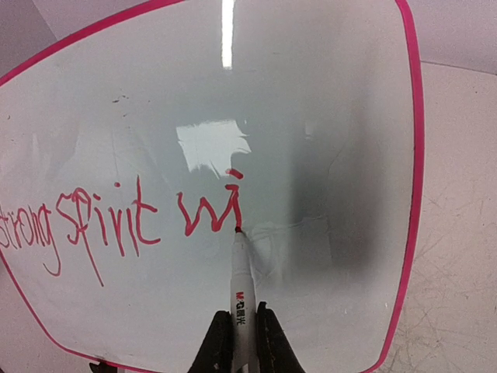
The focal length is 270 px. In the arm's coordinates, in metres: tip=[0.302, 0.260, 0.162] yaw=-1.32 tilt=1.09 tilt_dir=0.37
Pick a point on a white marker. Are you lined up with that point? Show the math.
White marker: at (245, 361)
Spot straight below the gripper: (249, 320)
Error right in the picture ≈ 0.005 m
Error up in the picture ≈ -0.015 m
Picture right, in the arm's axes = (cos(yaw), sin(yaw)) = (cos(-1.32), sin(-1.32)) = (0.248, -0.969)
Picture up, in the arm's axes = (-sin(yaw), cos(yaw)) = (0.969, 0.248)
Move = error right × picture right + error up × picture up = 0.005 × (0.248, -0.969) + (-0.015) × (0.969, 0.248) = (-0.013, -0.009) m
New position = tip + move = (0.302, 0.260) + (-0.013, -0.009) = (0.289, 0.251) m
Length of the move = √((-0.013)² + (-0.009)²) = 0.016 m
Lined up (within 0.02 m)? 0.016 < 0.02, so yes
